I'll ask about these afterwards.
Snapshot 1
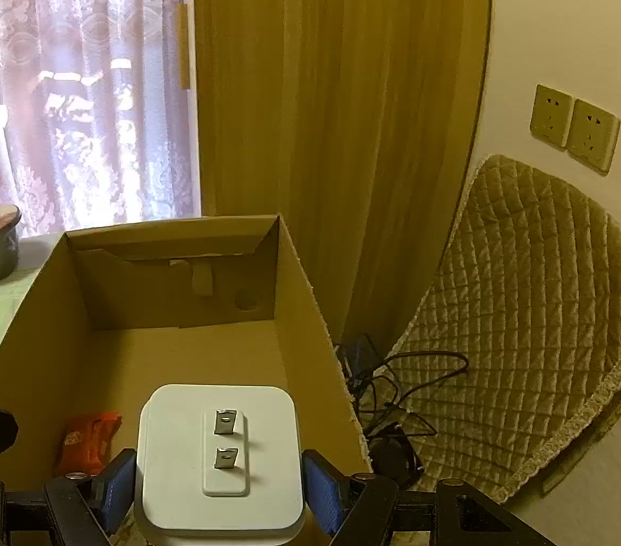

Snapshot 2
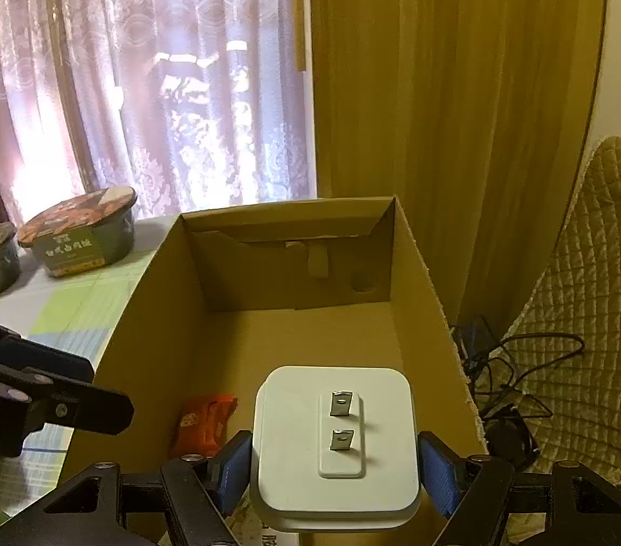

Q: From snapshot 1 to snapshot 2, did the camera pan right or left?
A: left
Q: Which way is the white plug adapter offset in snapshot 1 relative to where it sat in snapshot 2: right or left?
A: left
